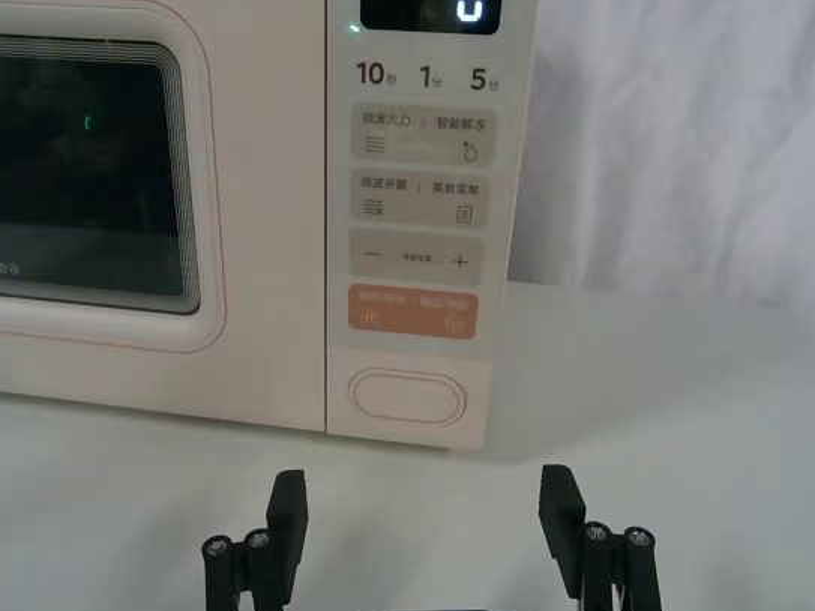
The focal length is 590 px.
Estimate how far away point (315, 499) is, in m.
0.281
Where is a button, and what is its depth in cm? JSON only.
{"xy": [410, 398], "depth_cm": 28.9}
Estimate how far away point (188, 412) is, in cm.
31.3
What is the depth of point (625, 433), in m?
0.342
